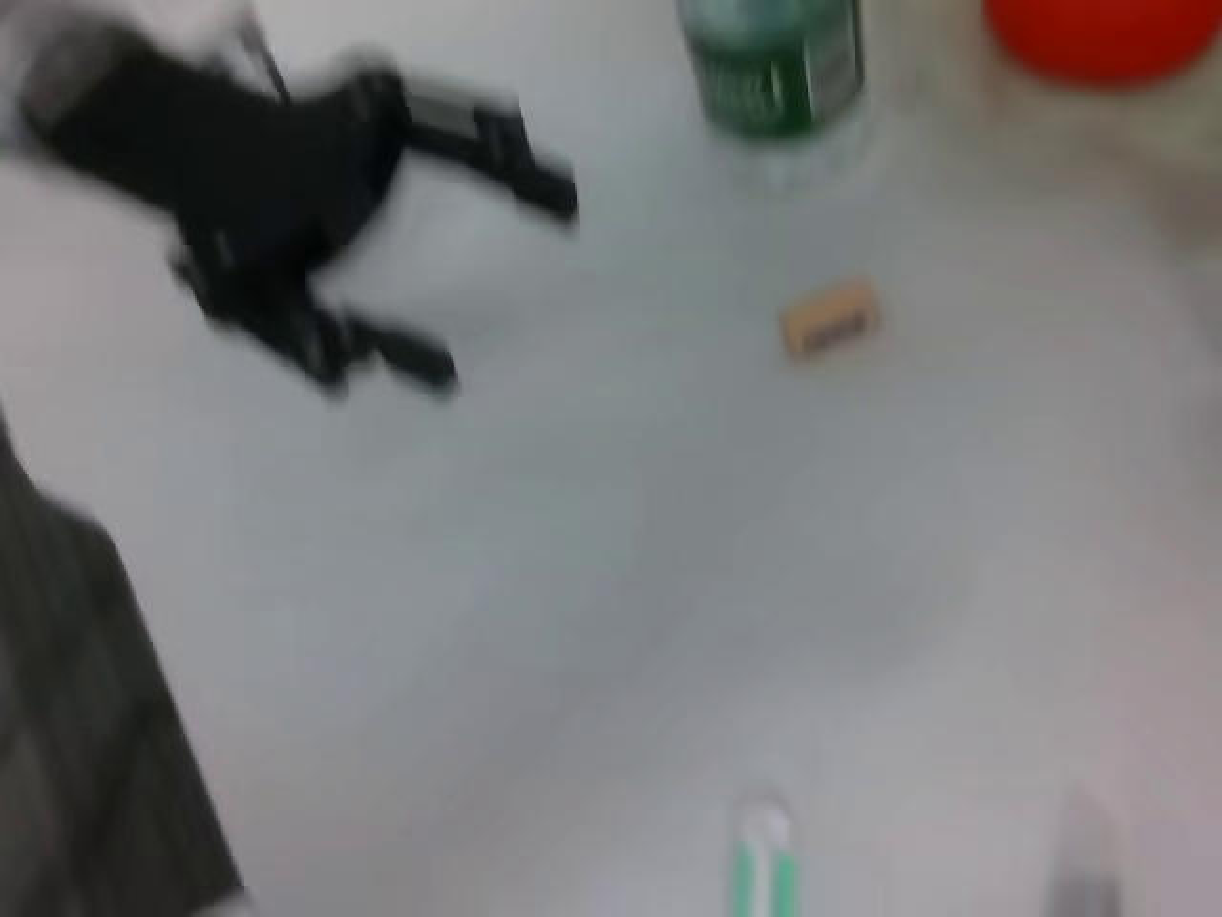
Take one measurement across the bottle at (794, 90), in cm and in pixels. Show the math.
Real size ≈ 5.5 cm
Edges: (701, 96), (863, 86)
Size in the image = sqrt((863 - 701)^2 + (96 - 86)^2) = 162 px
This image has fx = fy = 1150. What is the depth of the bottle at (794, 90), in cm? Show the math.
Distance = focal length * real size / size in the image = 1150 * 5.5 / 162 = 39.0 cm
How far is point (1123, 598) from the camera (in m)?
0.333
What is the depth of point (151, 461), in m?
0.416
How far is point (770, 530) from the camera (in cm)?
36.0
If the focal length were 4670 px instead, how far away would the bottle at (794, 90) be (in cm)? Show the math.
Distance = focal length * real size / size in the image = 4670 * 5.5 / 162 = 158.5 cm
